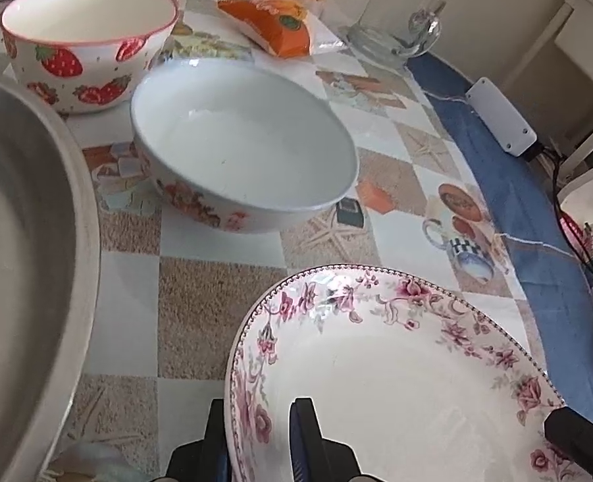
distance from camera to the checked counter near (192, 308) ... 7 inches
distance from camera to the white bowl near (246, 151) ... 9 inches
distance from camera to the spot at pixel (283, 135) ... 9 inches
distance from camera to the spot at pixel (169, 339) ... 6 inches
